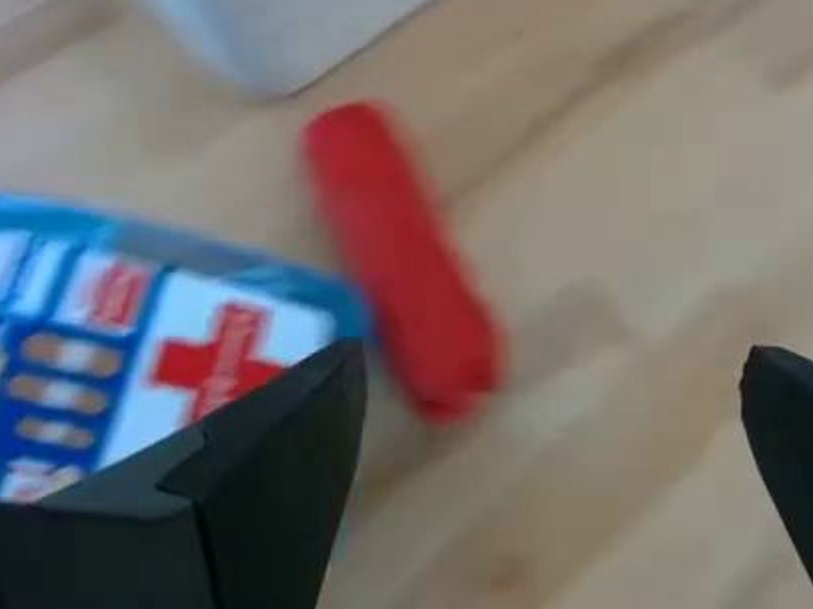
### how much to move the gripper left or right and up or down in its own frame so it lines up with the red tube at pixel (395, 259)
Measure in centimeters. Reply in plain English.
To center the red tube at pixel (395, 259) on the tool axis, the gripper moves 4.5 cm to the left and 2.2 cm down.

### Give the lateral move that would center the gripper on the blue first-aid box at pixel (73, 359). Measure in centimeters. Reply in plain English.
For the fingers to line up with the blue first-aid box at pixel (73, 359), the hand should shift 13.6 cm to the left.

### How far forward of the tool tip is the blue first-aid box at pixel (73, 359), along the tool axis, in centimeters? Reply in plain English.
Along where the gripper points, the separation between its tips and the blue first-aid box at pixel (73, 359) is 7.1 cm.

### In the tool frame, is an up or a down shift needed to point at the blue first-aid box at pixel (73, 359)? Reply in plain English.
To aim directly at the blue first-aid box at pixel (73, 359), the end effector must shift, in its own frame, down.

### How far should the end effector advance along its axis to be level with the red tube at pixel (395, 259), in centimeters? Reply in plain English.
The approach-axis offset between the TCP and the red tube at pixel (395, 259) is 11.2 cm.

